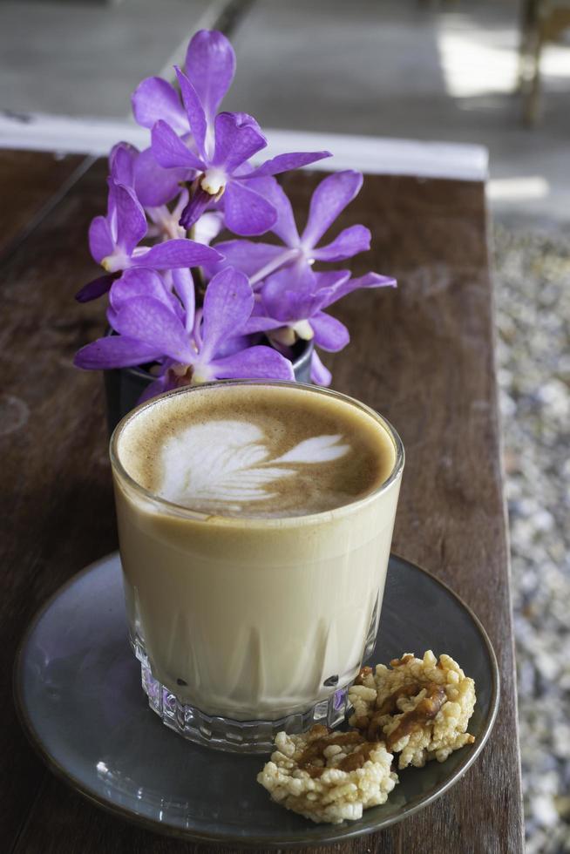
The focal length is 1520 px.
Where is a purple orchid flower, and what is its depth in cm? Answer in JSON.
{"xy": [183, 330], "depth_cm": 52.4}
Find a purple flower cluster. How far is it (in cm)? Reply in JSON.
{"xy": [185, 229], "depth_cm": 55.6}
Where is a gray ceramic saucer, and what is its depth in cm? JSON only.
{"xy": [186, 774], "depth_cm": 45.7}
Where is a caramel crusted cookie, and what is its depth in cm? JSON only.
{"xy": [329, 775], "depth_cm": 43.6}
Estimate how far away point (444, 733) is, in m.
0.45
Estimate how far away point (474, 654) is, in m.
0.49
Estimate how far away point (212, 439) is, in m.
0.48
